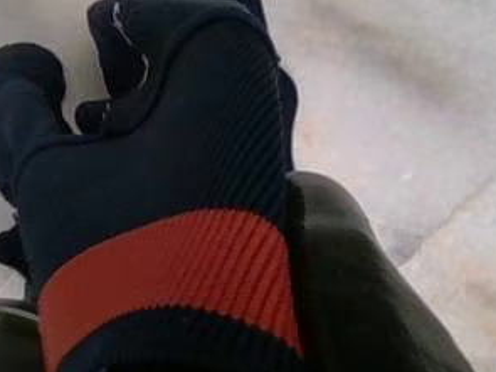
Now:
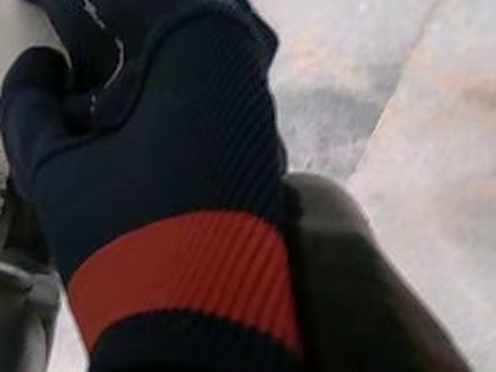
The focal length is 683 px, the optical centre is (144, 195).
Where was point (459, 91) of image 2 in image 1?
[463, 280]
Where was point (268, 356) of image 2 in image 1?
on the gripper
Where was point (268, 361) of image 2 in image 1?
on the gripper
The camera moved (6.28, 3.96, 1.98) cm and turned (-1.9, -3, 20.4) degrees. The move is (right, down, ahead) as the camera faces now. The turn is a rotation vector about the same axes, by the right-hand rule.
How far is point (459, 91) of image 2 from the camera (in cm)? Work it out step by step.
In image 1: (463, 280)
Lens distortion: small
Without the rotation = (463, 280) rotated by (1.9, 3, -20.4) degrees = (513, 134)
Parallax in x = 513 − 459 = 54 px
Pixels from centre = 513 − 144 = 369 px
Depth = (focal length × move right − pixels from centre × move ahead) ÷ parallax = (683 × 6.28 − 369 × 1.98) ÷ 54 = (4289.24 − 730.62) ÷ 54 = 3558.62 ÷ 54 = 65.9 cm
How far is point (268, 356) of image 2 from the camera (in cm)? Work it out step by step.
In image 1: it moves with the camera, so can't triangulate
Estimated depth ≈ 9.3 cm
